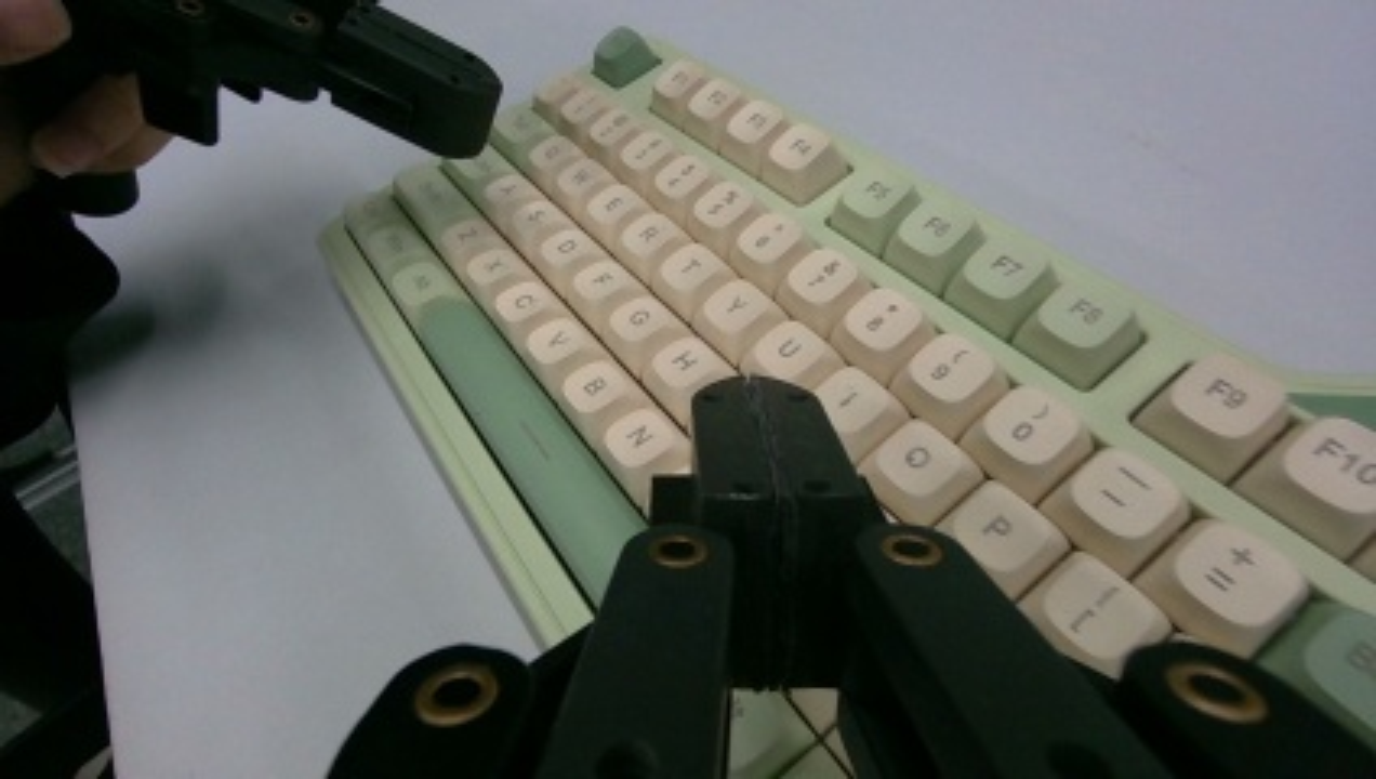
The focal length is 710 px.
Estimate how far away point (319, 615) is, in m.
0.172
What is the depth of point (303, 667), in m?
0.164
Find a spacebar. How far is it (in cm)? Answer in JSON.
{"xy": [585, 511], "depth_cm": 14.5}
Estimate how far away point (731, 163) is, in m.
0.206
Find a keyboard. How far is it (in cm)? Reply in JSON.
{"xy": [670, 245], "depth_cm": 18.6}
